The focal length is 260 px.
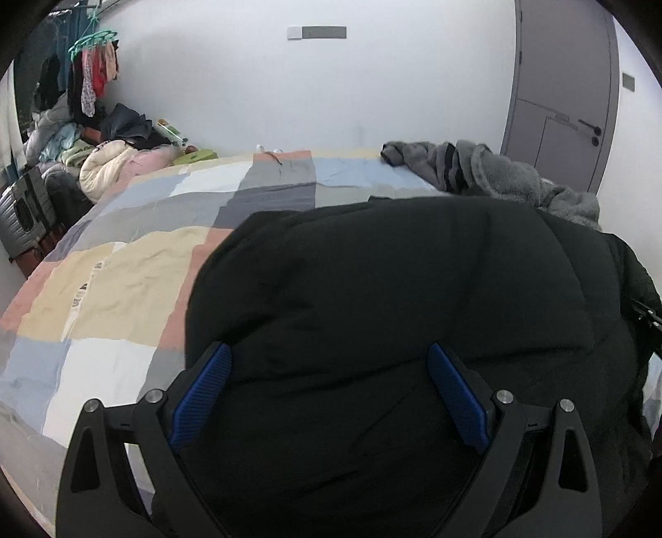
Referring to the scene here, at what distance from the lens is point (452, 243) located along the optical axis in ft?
0.395

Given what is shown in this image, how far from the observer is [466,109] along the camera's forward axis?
127.3 centimetres

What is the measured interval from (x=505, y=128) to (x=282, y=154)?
1758 mm

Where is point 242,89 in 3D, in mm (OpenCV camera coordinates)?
(-512, -1099, 1166)

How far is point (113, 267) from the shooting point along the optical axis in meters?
0.316

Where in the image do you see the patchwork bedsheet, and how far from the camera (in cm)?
[124, 282], 29.6 cm

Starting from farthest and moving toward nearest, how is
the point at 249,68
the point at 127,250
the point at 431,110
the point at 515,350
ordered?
the point at 431,110 → the point at 249,68 → the point at 127,250 → the point at 515,350

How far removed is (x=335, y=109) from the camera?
4.321 feet

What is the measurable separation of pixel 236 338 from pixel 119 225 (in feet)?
1.730

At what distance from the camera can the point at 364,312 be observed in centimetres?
11.0

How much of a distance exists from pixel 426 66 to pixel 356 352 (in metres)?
1.743

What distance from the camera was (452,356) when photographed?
0.092 meters

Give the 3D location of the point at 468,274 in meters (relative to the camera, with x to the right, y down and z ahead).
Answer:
(0.071, 0.000, 0.115)

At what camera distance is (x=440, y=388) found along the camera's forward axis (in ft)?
0.304

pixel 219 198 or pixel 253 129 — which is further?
pixel 253 129

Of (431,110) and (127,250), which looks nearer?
(127,250)

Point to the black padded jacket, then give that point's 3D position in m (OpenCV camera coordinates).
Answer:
(393, 315), at (0.029, 0.018, 0.110)

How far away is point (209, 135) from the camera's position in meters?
1.339

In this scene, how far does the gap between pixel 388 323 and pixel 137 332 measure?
29.7 cm

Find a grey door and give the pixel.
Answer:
[567,91]
